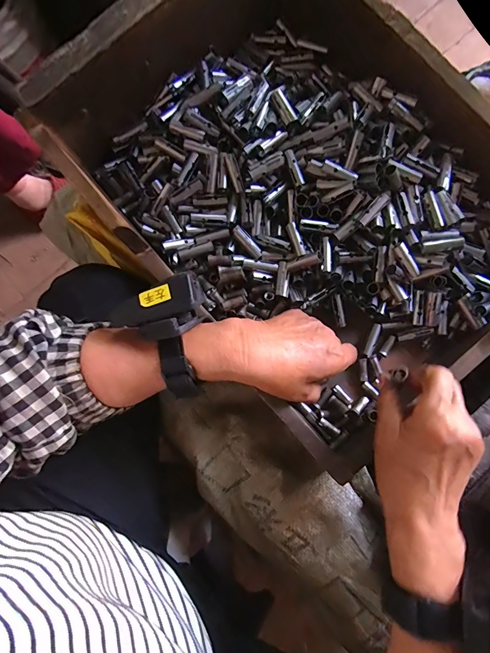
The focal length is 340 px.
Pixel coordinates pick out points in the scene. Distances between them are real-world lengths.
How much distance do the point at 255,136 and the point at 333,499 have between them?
384mm

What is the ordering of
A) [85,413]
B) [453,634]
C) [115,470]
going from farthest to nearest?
[115,470] > [85,413] > [453,634]

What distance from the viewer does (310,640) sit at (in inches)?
24.80

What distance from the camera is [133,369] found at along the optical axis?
0.279 meters

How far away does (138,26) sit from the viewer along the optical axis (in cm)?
33.2

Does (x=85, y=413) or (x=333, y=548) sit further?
(x=333, y=548)

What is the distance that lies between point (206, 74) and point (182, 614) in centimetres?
53.4

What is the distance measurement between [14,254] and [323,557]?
104.1 centimetres

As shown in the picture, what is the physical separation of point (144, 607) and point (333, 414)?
0.790 feet

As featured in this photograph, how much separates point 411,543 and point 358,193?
302 mm

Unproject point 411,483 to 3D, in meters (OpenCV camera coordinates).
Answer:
(0.121, 0.114, 0.226)

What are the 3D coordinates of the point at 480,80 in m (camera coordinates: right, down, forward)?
(0.393, -0.400, 0.551)

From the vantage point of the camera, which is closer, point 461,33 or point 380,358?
point 380,358

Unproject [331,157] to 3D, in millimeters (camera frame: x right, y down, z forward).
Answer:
(92, -169, 350)

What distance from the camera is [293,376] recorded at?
0.282 metres

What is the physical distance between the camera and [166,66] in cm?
38.2

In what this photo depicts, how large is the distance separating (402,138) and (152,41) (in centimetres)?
26.1

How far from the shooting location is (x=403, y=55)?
0.501m

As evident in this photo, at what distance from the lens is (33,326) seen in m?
0.280

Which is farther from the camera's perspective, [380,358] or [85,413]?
[380,358]

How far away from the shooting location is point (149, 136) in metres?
0.390

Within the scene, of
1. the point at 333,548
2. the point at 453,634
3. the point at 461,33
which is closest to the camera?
the point at 453,634

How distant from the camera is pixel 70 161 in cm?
32.9
